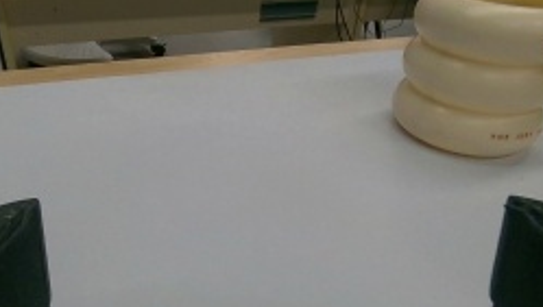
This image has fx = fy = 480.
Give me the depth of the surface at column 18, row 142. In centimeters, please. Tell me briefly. Roughly 30.2cm from the viewpoint.
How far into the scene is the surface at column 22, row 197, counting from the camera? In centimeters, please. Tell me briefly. It's 25.2cm away.
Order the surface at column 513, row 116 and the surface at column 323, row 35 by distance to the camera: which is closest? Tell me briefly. Pretty sure it's the surface at column 513, row 116.
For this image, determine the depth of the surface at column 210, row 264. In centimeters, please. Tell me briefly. I'd say 22.3cm.
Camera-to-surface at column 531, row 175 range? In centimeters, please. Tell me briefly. 33.1cm from the camera.
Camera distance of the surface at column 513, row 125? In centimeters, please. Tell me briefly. Somewhere near 32.9cm.
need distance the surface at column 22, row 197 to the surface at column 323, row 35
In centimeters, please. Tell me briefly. I get 160.4cm.
